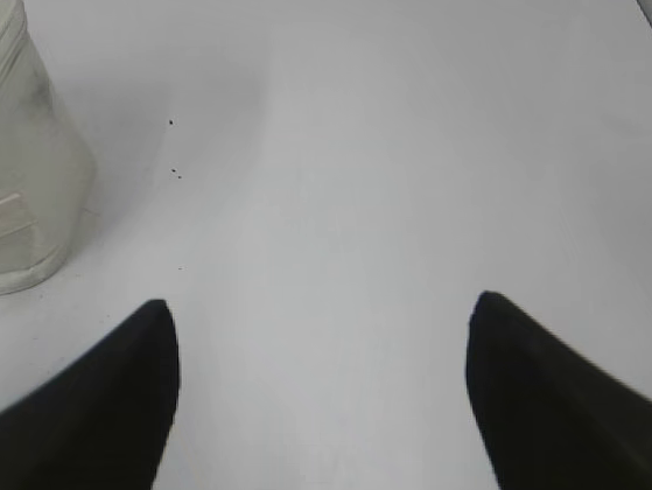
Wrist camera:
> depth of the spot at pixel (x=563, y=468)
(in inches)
3.1 in
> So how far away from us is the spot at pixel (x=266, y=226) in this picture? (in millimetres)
432 mm
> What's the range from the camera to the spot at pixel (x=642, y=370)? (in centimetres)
35.0 cm
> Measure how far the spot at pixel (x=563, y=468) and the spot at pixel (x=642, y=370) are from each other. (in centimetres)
31.6 cm
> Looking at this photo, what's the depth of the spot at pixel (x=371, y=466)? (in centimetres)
32.4 cm
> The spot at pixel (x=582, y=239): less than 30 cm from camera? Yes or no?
no
